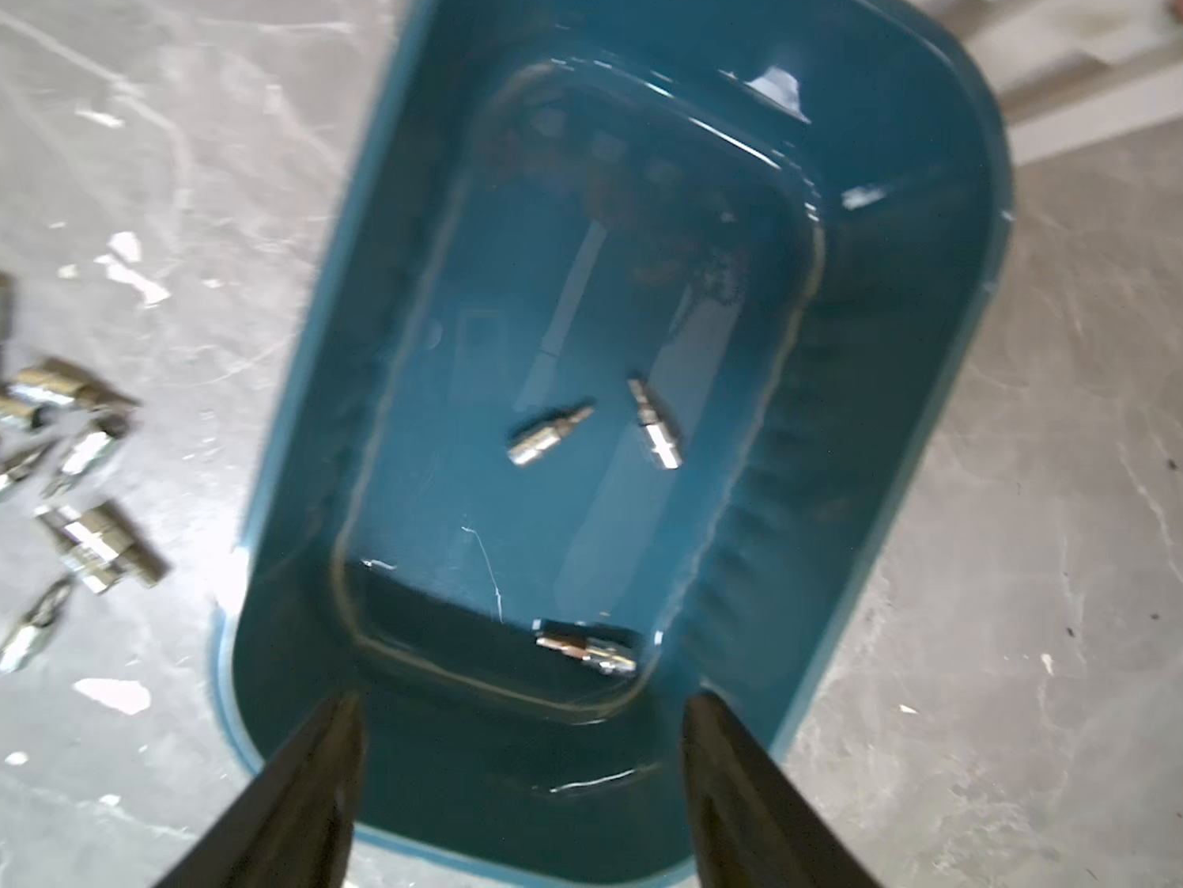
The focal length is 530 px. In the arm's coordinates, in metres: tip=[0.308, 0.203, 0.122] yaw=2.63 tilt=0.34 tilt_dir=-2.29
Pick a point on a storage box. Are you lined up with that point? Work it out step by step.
Storage box: at (887, 333)
Where the gripper would land: (497, 513)
Offset right in the picture ≈ 0.120 m
Offset up in the picture ≈ 0.065 m
Picture right, in the arm's axes = (cos(yaw), sin(yaw)) = (cos(2.63), sin(2.63)) = (-0.872, 0.490)
Picture up, in the arm's axes = (-sin(yaw), cos(yaw)) = (-0.490, -0.872)
Move = offset right × picture right + offset up × picture up = 0.120 × (-0.872, 0.490) + 0.065 × (-0.490, -0.872) = (-0.136, 0.002) m
Goal = tip + move = (0.308, 0.203) + (-0.136, 0.002) = (0.172, 0.205) m
Length of the move = √((-0.136)² + 0.002²) = 0.136 m
Lined up (within 0.02 m)? 0.136 ≥ 0.02, so no
